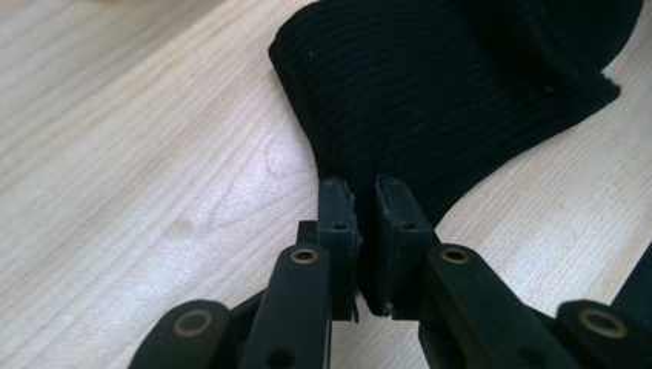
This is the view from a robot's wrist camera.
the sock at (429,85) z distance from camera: 11 cm
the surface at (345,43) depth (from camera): 11 cm
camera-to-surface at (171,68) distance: 13 cm
